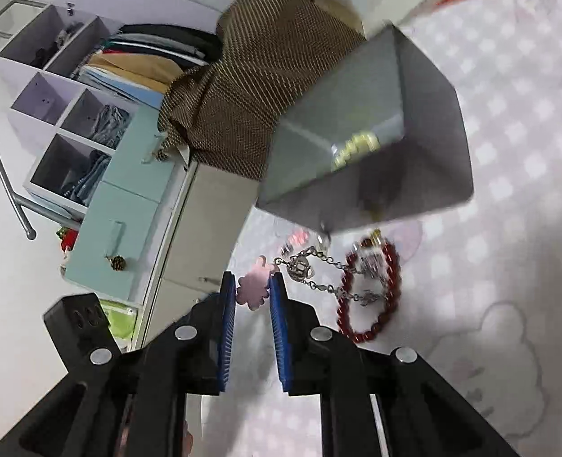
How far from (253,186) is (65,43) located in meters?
1.222

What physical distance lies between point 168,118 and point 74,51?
0.780 metres

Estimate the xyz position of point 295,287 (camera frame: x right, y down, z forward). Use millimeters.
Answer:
(14, 53, 248)

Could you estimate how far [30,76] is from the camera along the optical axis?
0.694m

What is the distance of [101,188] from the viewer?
0.817m

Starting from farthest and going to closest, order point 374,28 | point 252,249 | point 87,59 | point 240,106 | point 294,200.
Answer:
point 87,59, point 374,28, point 240,106, point 252,249, point 294,200

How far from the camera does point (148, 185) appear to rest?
911 millimetres

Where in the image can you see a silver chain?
(323,273)

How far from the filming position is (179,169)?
98.6 cm

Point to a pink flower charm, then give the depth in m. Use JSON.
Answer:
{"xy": [251, 286], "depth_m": 0.133}

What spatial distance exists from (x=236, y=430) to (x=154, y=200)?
856mm

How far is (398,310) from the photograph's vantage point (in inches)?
5.77

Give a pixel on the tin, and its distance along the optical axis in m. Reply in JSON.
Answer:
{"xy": [364, 134], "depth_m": 0.117}

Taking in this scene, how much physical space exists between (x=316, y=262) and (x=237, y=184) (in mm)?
809

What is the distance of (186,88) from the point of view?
947mm

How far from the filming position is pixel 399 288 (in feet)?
0.499

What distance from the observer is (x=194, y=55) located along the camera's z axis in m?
1.011

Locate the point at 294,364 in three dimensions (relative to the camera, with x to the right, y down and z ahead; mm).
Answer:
(5, 39, 73)

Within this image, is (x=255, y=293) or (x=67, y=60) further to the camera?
(x=67, y=60)

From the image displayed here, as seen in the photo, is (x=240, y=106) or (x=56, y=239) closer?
(x=240, y=106)
